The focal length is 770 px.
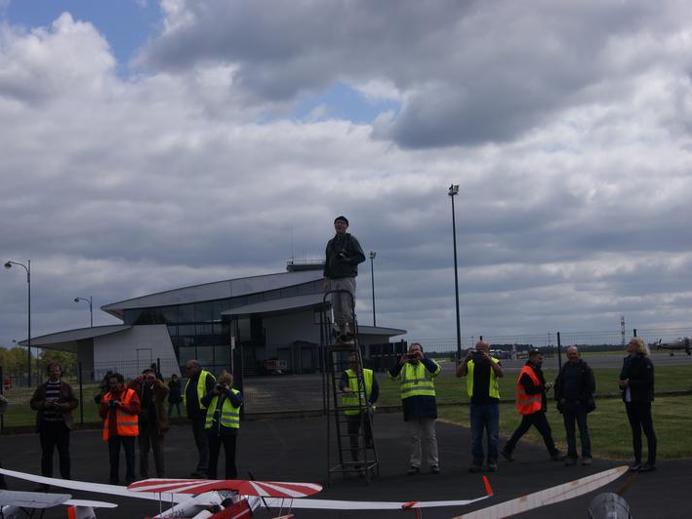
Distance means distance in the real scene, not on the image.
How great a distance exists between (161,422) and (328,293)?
12.1 feet

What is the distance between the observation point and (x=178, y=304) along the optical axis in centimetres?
5425

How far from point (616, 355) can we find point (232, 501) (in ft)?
146

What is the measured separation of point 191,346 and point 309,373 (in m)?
8.66

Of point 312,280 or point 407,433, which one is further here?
point 312,280

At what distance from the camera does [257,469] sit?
1444cm

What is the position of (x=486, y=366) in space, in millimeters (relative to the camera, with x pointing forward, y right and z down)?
(12995, 2371, 1804)

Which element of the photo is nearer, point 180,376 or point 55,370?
point 55,370

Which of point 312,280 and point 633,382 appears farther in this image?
point 312,280

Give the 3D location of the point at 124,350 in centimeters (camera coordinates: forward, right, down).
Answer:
(5359, -1530, 631)

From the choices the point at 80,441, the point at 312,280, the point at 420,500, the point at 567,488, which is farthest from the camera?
the point at 312,280

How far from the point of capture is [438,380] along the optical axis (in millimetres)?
36216

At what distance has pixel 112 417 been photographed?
42.1 feet

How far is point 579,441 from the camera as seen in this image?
50.1ft

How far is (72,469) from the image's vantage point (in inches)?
611

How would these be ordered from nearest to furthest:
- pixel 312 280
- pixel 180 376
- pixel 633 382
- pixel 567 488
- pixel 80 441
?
pixel 567 488 < pixel 633 382 < pixel 80 441 < pixel 180 376 < pixel 312 280

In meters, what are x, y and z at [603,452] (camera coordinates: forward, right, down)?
(13.97, 4.68, 3.51)

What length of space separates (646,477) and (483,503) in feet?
10.7

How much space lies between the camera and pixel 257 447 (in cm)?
1774

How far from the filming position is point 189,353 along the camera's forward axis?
53.8m

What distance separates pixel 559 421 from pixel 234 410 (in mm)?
9773

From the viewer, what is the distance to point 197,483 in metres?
6.99

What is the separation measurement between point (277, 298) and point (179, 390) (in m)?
31.3
